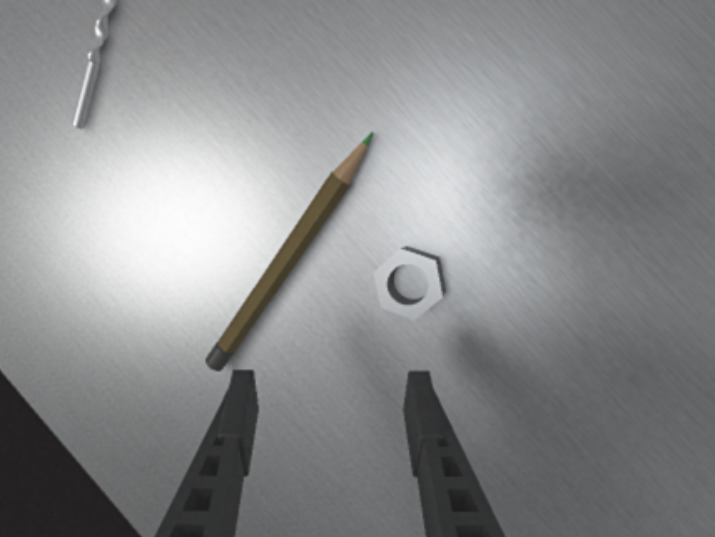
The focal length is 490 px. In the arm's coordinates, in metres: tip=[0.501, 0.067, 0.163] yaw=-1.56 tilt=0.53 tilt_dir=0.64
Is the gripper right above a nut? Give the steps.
Nut: pixel (395, 296)
Going straight down, the gripper lands at: (387, 327)
Error right in the image ≈ 0.004 m
Error up in the image ≈ 0.016 m
Image right, in the arm's axes = (cos(yaw), sin(yaw)) = (cos(-1.56), sin(-1.56)) = (0.011, -1.000)
Image up, in the arm's axes = (-sin(yaw), cos(yaw)) = (1.000, 0.011)
Move = error right × image right + error up × image up = 0.004 × (0.011, -1.000) + 0.016 × (1.000, 0.011) = (0.016, -0.004) m
New position = tip + move = (0.501, 0.067) + (0.016, -0.004) = (0.517, 0.063) m
Distance to move = √(0.016² + (-0.004)²) = 0.016 m
Lined up (within 0.02 m)? 0.016 < 0.02, so yes
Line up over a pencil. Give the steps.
Pencil: pixel (286, 256)
Going straight down, the gripper lands at: (387, 327)
Error right in the image ≈ -0.045 m
Error up in the image ≈ 0.031 m
Image right, in the arm's axes = (cos(yaw), sin(yaw)) = (cos(-1.56), sin(-1.56)) = (0.011, -1.000)
Image up, in the arm's axes = (-sin(yaw), cos(yaw)) = (1.000, 0.011)
Move = error right × image right + error up × image up = -0.045 × (0.011, -1.000) + 0.031 × (1.000, 0.011) = (0.031, 0.045) m
New position = tip + move = (0.501, 0.067) + (0.031, 0.045) = (0.532, 0.112) m
Distance to move = √(0.031² + 0.045²) = 0.055 m
Lined up before the move (within 0.02 m)? 0.055 ≥ 0.02, so no
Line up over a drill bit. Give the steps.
Drill bit: pixel (92, 67)
Going straight down, the gripper lands at: (387, 327)
Error right in the image ≈ -0.145 m
Error up in the image ≈ 0.115 m
Image right, in the arm's axes = (cos(yaw), sin(yaw)) = (cos(-1.56), sin(-1.56)) = (0.011, -1.000)
Image up, in the arm's axes = (-sin(yaw), cos(yaw)) = (1.000, 0.011)
Move = error right × image right + error up × image up = -0.145 × (0.011, -1.000) + 0.115 × (1.000, 0.011) = (0.113, 0.146) m
New position = tip + move = (0.501, 0.067) + (0.113, 0.146) = (0.614, 0.213) m
Distance to move = √(0.113² + 0.146²) = 0.185 m
Lined up before the move (within 0.02 m)? 0.185 ≥ 0.02, so no
